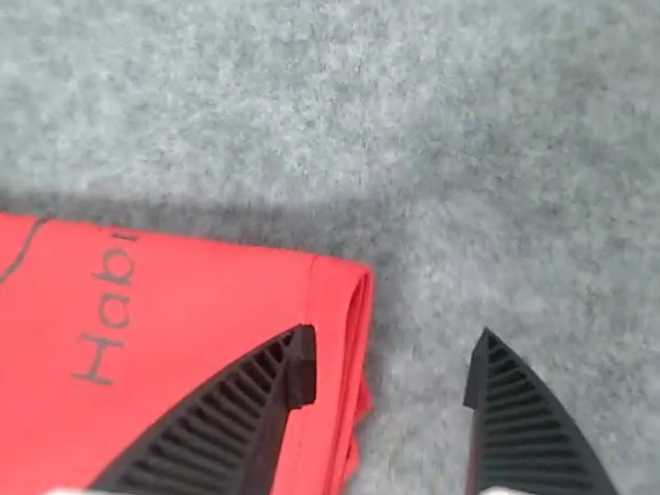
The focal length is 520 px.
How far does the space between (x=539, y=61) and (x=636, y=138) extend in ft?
0.153

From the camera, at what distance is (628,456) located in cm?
20.4

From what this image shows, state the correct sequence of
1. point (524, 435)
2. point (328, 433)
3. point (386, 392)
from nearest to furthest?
1. point (524, 435)
2. point (328, 433)
3. point (386, 392)

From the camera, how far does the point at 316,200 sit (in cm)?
20.0

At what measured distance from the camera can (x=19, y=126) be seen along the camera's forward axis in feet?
0.660

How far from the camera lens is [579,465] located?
84 mm

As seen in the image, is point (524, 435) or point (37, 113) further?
point (37, 113)

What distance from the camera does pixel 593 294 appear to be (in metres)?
0.199

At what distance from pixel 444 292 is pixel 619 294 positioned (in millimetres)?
68

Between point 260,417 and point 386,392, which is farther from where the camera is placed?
point 386,392

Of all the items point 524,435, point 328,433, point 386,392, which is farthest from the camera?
point 386,392

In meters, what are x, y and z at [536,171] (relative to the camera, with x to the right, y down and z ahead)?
(0.078, -0.029, 0.195)

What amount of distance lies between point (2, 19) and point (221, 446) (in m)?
0.189

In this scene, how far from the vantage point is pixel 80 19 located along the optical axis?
0.196 meters

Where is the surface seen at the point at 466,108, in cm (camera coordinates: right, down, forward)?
(5.1, -5.2, 19.4)

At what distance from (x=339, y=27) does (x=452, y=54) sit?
42mm

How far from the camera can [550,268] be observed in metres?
0.198

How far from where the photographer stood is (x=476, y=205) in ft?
0.646

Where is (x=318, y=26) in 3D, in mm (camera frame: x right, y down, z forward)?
(-4, -81, 193)

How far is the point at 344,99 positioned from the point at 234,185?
0.172ft

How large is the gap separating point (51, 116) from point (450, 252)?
158mm

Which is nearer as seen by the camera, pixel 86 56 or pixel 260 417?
pixel 260 417

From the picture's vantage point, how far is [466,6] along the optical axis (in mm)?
190
